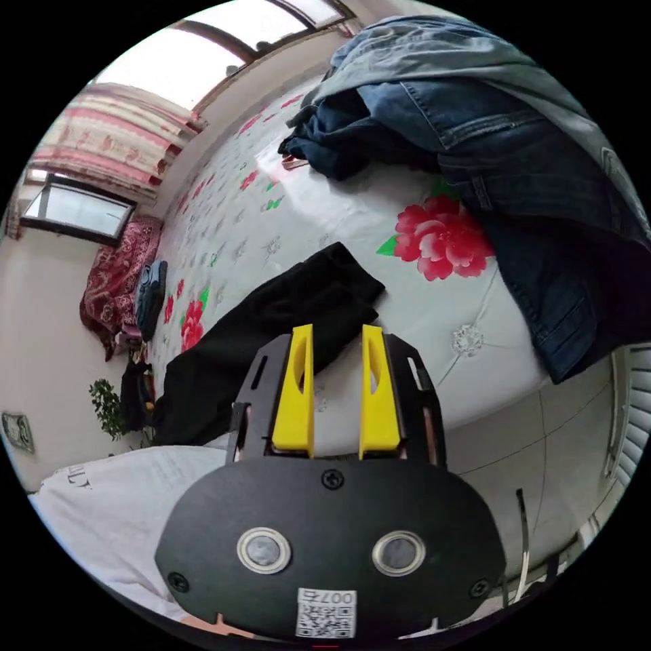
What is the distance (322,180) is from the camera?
0.350 metres

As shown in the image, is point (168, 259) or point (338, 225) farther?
point (168, 259)

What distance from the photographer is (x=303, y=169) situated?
39.0 cm

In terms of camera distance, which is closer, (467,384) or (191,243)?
(467,384)

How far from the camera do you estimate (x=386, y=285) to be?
258mm

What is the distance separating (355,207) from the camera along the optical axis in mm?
299

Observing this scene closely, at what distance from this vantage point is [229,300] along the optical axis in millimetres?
450

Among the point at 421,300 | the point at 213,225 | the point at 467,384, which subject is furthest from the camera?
the point at 213,225

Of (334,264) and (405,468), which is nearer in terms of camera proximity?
(405,468)

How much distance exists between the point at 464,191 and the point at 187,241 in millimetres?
1135

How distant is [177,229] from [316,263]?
1.440 m

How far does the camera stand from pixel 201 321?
0.527 metres

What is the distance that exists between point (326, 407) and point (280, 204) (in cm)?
46.1

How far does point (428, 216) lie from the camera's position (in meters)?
0.233

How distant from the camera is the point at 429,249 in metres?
0.231

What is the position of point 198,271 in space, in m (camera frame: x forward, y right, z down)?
(0.608, -0.471, -0.223)

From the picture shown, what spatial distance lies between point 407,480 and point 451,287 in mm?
243

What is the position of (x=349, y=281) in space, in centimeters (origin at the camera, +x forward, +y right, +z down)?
(27.2, 3.9, -7.2)

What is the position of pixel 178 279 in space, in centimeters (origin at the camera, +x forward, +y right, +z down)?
(76.7, -72.5, -25.9)

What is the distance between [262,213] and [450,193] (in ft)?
1.428

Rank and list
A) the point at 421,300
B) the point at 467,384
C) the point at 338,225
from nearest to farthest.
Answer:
the point at 467,384, the point at 421,300, the point at 338,225

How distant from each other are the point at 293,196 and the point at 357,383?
43.0 centimetres

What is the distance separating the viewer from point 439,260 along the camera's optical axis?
0.730 ft
